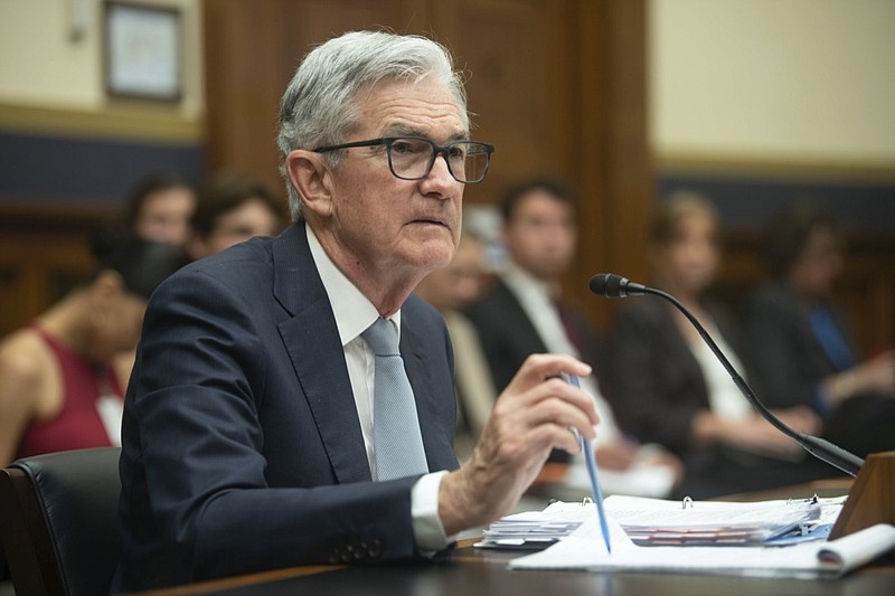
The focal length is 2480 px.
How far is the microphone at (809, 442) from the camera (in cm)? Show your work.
Opposite edges: (603, 272), (863, 465)
True size across the line of sight ≈ 41.6 cm
Size in pixels = √((863 − 603)² + (465 − 272)²) = 324 px
Depth = focal length × true size ÷ size in pixels = 2480 × 41.6 ÷ 324 = 318.4 cm
